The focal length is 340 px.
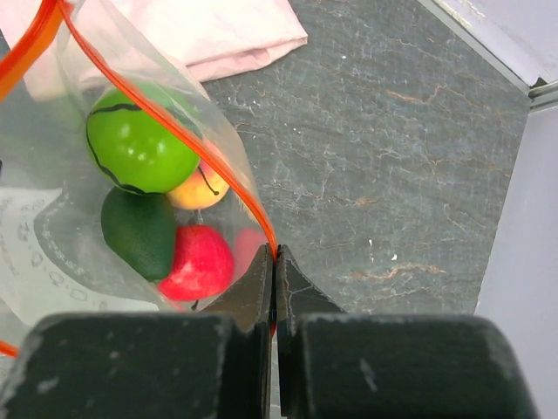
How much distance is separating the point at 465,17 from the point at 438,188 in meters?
0.290

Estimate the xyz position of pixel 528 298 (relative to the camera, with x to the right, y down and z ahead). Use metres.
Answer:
(0.379, 0.133, 0.511)

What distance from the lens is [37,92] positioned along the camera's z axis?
32.4 centimetres

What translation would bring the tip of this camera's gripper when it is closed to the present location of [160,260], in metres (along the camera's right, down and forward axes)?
(-0.093, 0.023, 0.123)

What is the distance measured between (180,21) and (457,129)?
43.7 centimetres

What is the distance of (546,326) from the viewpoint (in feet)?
1.562

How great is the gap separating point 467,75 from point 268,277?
599 millimetres

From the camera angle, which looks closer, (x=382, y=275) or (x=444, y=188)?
(x=382, y=275)

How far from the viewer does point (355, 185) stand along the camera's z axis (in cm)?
46.4

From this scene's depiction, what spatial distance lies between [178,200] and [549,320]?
0.528 m

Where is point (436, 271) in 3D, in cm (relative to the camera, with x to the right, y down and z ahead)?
(23.9, 9.2, 51.4)

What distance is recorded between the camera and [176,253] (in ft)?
0.986

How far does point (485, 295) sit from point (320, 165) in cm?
36.2

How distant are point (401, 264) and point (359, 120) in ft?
0.700

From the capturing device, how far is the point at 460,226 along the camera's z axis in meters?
0.537

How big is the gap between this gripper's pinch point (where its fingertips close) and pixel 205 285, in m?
0.180

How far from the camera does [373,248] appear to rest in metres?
0.472

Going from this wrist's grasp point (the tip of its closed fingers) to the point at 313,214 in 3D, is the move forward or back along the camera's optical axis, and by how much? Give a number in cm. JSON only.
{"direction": "forward", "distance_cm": 28.9}

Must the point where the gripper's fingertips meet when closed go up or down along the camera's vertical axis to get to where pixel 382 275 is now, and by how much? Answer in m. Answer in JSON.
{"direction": "down", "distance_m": 0.074}

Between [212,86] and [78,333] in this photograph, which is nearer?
[78,333]

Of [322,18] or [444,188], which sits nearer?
[322,18]

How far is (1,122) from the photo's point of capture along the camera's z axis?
31.7cm

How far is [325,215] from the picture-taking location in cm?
44.5

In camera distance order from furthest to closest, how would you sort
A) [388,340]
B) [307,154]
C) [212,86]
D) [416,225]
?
[416,225], [307,154], [212,86], [388,340]

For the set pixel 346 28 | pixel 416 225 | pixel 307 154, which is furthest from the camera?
pixel 416 225

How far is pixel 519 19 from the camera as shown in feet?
1.782

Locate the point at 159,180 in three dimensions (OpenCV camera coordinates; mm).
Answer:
(-86, -22, 244)
